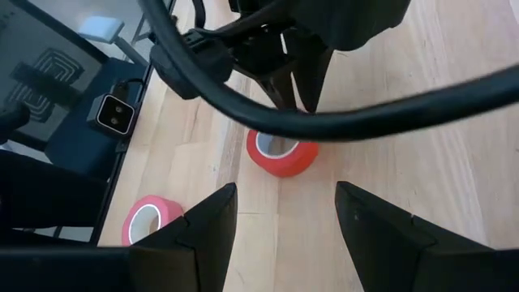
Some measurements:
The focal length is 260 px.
Input: If I want to set a napkin beside the red tape roll at (x=287, y=165) on the side away from the pink tape roll at (x=154, y=207), which side of the red tape roll at (x=287, y=165) is that in the image, right or left?
Output: right
Input: If the image were rotated by 180 degrees, would the pink tape roll at (x=154, y=207) lie to the right or left of the red tape roll at (x=287, y=165)?
Output: right
